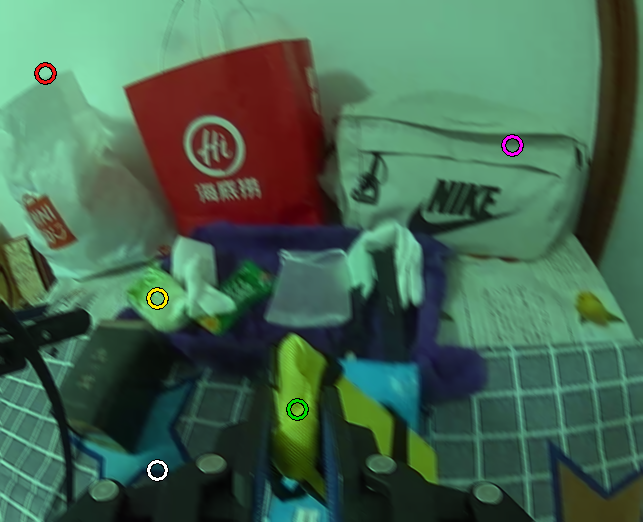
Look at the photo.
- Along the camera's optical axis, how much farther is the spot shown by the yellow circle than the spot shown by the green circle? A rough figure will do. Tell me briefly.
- I'd say 25cm.
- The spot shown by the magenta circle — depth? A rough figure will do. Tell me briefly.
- 38cm or so.
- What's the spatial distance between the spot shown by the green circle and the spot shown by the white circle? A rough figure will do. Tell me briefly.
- approx 24cm
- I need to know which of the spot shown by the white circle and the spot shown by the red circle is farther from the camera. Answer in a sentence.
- It would be the spot shown by the red circle.
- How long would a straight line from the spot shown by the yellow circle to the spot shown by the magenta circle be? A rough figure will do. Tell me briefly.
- They're about 46cm apart.
